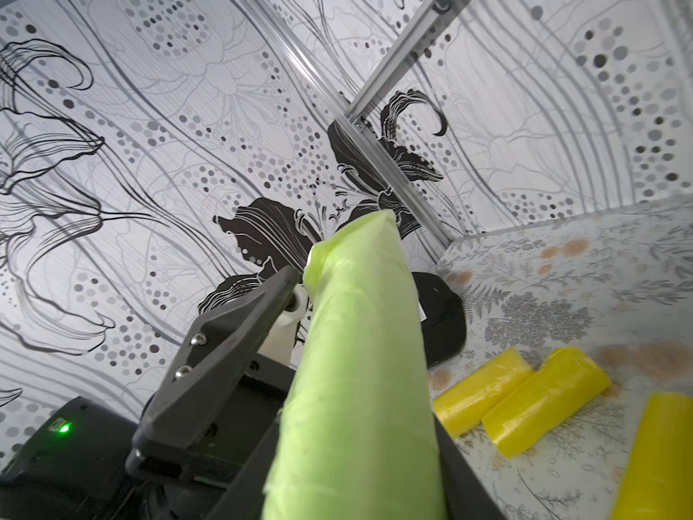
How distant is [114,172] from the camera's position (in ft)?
1.878

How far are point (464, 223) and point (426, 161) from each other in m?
0.191

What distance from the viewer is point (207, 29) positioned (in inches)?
25.61

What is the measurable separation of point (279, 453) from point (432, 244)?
837 millimetres

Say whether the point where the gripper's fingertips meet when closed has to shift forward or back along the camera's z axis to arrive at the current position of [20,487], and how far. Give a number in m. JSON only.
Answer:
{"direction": "forward", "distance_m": 0.059}

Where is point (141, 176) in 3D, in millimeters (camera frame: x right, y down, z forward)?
(-403, -154, 589)

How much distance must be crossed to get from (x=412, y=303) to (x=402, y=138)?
2.242 feet

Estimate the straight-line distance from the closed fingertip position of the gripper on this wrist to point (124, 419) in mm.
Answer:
174

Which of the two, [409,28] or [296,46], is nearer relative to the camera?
[409,28]

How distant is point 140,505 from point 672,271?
21.98 inches

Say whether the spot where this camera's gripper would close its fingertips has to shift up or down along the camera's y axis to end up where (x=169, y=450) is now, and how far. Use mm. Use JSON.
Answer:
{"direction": "down", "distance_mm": 25}

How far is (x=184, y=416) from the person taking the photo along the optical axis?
12.3 cm

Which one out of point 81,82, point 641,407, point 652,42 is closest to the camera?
point 641,407

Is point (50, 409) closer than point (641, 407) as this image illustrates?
No

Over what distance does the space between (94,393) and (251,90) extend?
65.4 cm

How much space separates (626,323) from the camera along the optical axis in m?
0.340

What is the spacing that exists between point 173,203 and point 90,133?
0.577ft

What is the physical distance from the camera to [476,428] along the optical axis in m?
0.394

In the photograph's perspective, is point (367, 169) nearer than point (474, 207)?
No

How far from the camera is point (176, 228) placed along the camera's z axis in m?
0.607

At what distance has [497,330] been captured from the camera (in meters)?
0.478

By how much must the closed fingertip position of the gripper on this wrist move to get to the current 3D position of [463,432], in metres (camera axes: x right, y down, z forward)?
(0.155, 0.168, 0.294)

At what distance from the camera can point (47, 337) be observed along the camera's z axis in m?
0.525

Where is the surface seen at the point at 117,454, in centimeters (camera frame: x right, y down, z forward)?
(-13.0, 10.3, 17.0)

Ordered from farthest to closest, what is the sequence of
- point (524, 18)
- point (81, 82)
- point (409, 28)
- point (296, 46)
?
point (296, 46) → point (81, 82) → point (409, 28) → point (524, 18)

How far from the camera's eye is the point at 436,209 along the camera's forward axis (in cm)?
81.2

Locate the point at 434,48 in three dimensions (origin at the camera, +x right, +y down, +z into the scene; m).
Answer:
(0.156, -0.346, 0.507)
